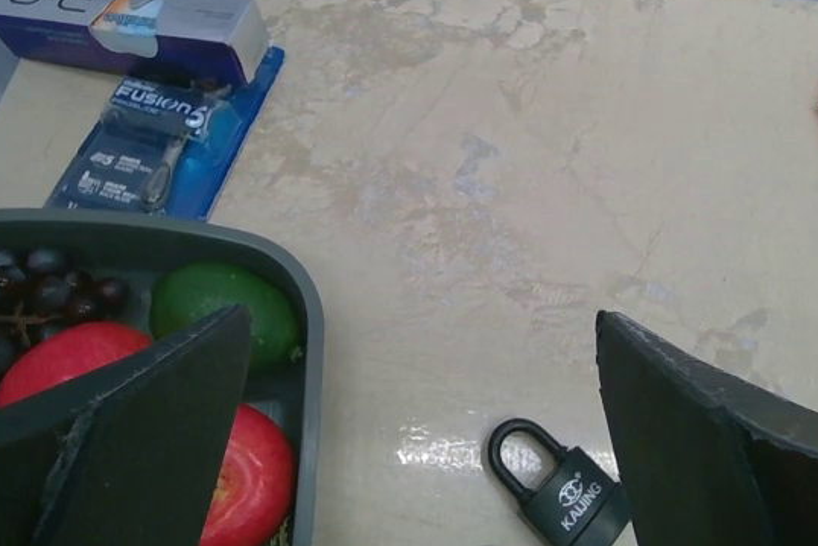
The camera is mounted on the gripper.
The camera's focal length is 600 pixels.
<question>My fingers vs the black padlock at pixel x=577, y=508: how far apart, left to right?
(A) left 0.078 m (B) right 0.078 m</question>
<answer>(B) right 0.078 m</answer>
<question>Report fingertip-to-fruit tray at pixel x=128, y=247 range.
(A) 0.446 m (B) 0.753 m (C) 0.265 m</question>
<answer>(C) 0.265 m</answer>
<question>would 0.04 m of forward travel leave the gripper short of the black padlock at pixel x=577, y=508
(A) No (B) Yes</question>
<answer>(A) No</answer>
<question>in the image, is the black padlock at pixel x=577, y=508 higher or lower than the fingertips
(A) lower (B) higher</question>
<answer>(A) lower</answer>
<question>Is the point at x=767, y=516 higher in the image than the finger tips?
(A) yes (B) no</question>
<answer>(B) no</answer>
